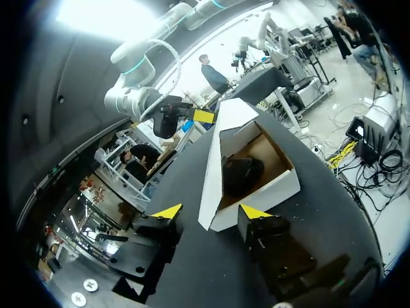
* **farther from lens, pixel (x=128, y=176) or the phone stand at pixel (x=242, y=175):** pixel (x=128, y=176)
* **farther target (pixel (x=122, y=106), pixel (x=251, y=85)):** pixel (x=251, y=85)
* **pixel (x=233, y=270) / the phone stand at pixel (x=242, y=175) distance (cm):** 16
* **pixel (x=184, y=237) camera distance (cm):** 25
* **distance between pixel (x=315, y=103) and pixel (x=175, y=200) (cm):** 177
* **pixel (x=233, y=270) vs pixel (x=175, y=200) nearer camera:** pixel (x=233, y=270)
